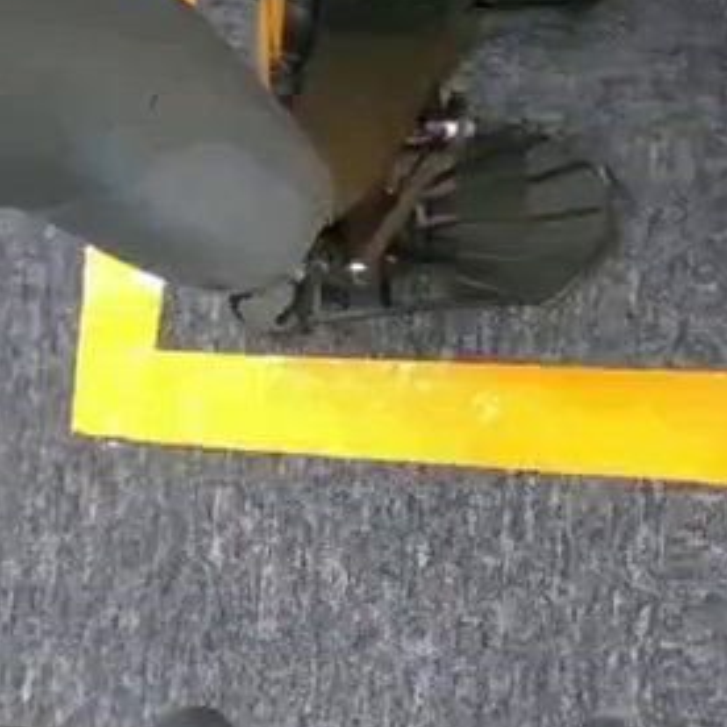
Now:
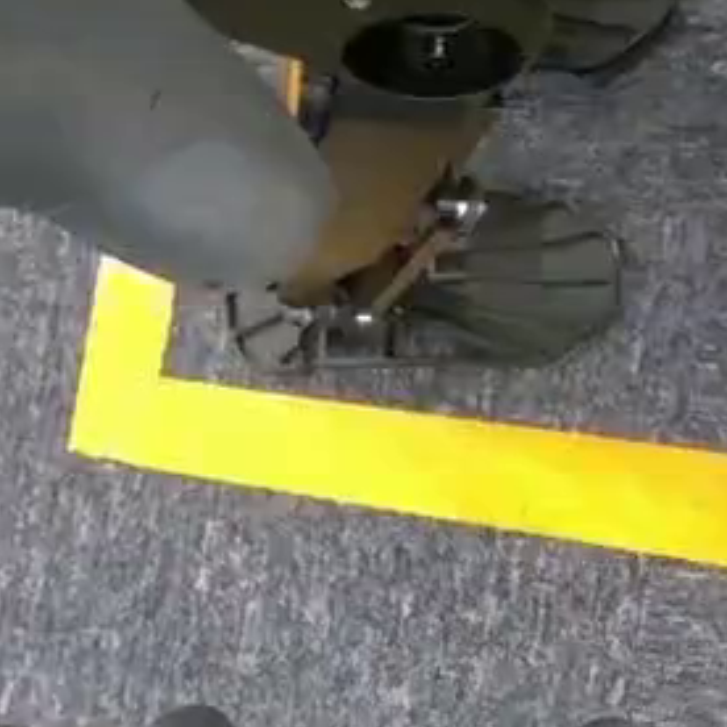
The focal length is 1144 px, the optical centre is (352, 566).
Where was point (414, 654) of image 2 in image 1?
[435, 604]
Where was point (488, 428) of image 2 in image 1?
[491, 370]
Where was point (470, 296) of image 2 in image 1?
[461, 238]
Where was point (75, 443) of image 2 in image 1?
[76, 424]
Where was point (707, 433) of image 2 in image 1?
[711, 354]
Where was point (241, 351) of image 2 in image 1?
[235, 315]
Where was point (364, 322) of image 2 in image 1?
[358, 271]
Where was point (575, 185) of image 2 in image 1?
[556, 119]
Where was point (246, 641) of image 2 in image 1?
[264, 606]
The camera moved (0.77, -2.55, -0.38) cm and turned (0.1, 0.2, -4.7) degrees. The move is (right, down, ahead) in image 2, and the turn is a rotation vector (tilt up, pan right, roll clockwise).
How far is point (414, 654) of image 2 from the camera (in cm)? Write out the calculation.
Match in image 1: (435, 604)
Lens distortion: small
With the camera's turn undone = (435, 604) rotated by (-0.1, -0.2, 4.7) degrees = (428, 612)
Disparity in y = 612 - 654 = -42 px
Pixels from centre = 612 - 566 = 46 px
Depth = (focal length * move down - pixels from centre * move ahead) / disparity = (1144 * (-2.55) - 46 * (-0.38)) / (-42) = (-2917.2 - (-17.48)) / (-42) = -2899.72 / (-42) = 69.0 cm
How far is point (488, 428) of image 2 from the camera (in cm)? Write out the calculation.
Match in image 1: (491, 370)
Lens distortion: small
With the camera's turn undone = (491, 370) rotated by (-0.1, -0.2, 4.7) degrees = (502, 384)
Disparity in y = 384 - 428 = -44 px
Pixels from centre = 384 - 566 = -182 px
Depth = (focal length * move down - pixels from centre * move ahead) / disparity = (1144 * (-2.55) - (-182) * (-0.38)) / (-44) = (-2917.2 - 69.16) / (-44) = -2986.36 / (-44) = 67.9 cm
